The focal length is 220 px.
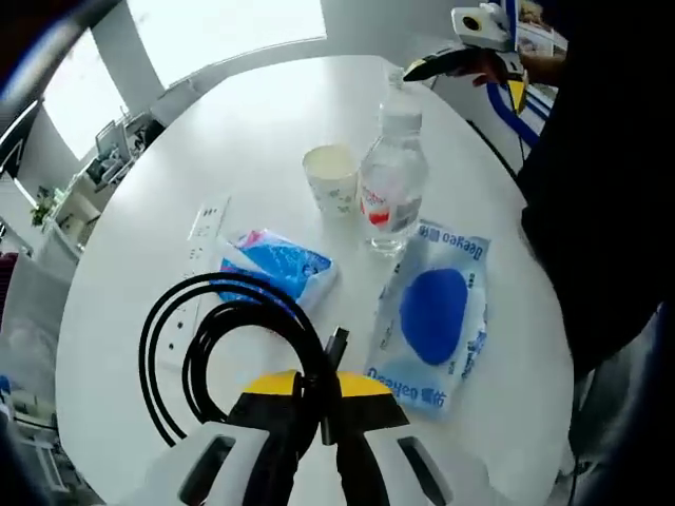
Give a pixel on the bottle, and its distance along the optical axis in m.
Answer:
(392, 179), 0.162 m

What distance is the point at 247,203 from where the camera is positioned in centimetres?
35.5

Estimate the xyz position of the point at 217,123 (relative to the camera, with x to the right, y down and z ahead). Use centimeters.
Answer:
(-37.4, -49.2, 59.1)

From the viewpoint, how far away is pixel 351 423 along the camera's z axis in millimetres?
64

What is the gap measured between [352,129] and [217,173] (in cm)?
31.4

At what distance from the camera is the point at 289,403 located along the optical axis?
0.244 ft

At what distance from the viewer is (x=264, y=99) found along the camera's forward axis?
629mm

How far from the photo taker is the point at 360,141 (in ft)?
1.306

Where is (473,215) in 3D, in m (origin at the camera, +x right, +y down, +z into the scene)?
(0.230, -0.080, 0.289)

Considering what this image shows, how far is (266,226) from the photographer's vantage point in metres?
0.325

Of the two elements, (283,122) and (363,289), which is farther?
(283,122)

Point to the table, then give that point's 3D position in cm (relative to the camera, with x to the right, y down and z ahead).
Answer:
[264, 117], at (-18.1, -43.5, 53.0)

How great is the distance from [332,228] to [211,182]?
0.984ft

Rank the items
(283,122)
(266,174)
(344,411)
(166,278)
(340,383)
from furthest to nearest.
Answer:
(283,122), (266,174), (166,278), (340,383), (344,411)

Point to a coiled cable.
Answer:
(227,337)

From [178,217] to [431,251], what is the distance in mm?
456

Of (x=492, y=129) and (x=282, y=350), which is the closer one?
(x=282, y=350)

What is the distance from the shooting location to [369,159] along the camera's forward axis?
0.168 m

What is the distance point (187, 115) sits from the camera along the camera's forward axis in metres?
0.805

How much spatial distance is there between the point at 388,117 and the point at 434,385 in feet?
0.814
